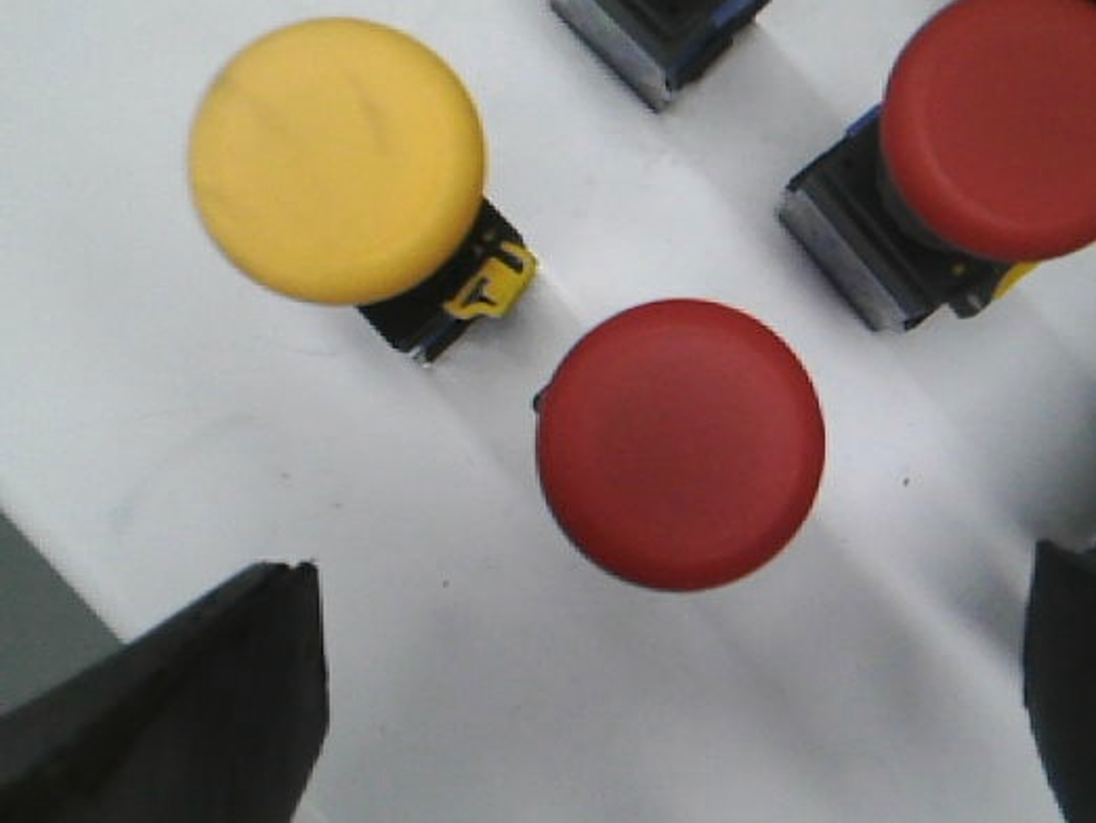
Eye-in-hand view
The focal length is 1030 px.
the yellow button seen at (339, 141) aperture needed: 3.7 cm.
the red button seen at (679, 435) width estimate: 3.8 cm.
